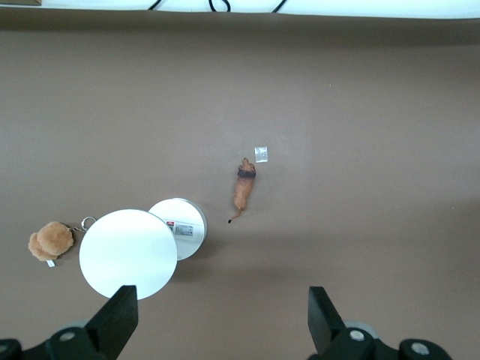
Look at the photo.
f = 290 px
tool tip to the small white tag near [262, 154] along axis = 426 millimetres
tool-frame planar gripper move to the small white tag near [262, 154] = Right: 49 millimetres; up: 83 millimetres
